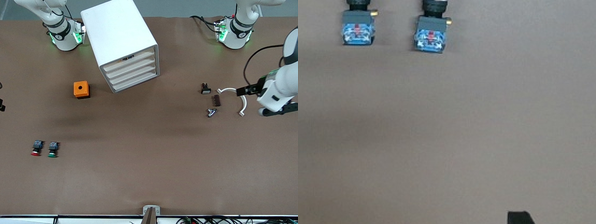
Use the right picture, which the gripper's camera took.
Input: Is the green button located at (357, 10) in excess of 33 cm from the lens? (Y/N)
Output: Y
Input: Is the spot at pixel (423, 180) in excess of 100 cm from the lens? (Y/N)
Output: N
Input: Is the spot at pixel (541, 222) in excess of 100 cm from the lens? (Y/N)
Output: N
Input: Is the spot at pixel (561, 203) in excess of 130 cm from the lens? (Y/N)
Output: N
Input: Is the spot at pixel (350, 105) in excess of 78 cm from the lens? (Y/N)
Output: N
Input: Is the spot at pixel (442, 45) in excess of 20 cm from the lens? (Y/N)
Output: Y
